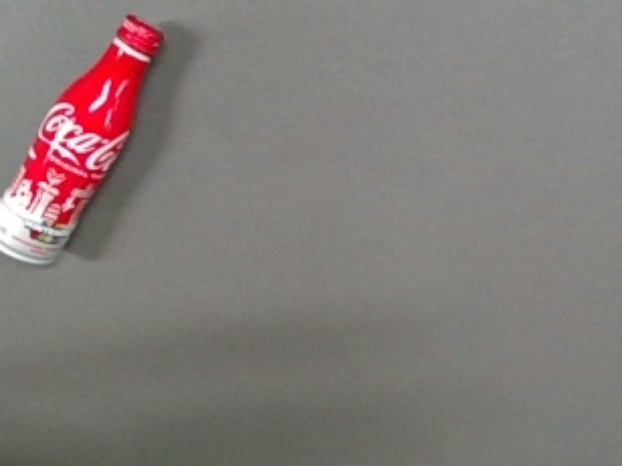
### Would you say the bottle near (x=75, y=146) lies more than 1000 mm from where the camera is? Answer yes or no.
No.

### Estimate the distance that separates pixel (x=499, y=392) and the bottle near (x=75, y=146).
361 mm.

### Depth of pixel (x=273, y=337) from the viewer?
611 mm.

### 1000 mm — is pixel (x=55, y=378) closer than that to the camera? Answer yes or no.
Yes.

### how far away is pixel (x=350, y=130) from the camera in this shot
570 mm.

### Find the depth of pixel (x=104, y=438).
648 mm.

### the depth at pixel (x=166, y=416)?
637 mm.

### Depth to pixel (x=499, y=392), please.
598 mm.

